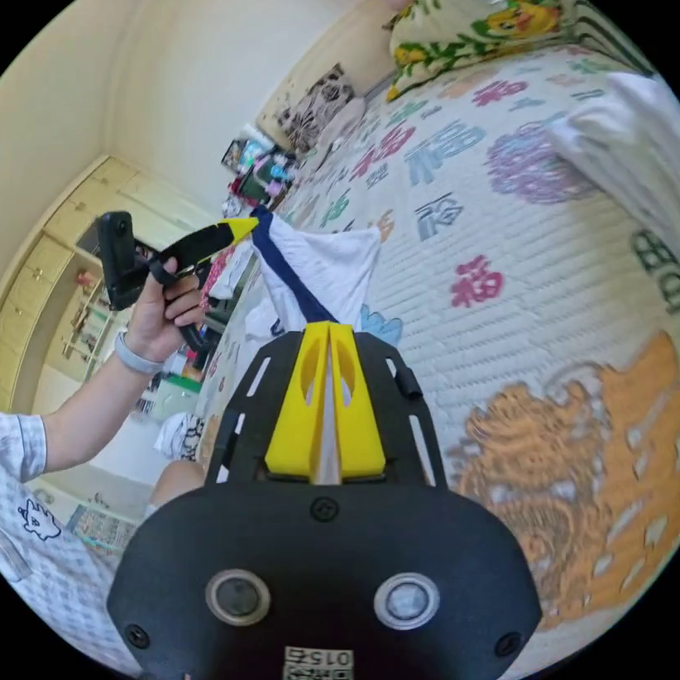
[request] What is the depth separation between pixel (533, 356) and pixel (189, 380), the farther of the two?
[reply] about 2.201 m
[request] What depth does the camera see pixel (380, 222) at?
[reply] about 0.320 m
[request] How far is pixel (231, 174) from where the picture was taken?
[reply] about 2.006 m
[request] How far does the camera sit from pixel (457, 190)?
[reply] about 0.222 m
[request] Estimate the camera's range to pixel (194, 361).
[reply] about 2.509 m
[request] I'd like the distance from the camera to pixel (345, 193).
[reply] about 0.489 m
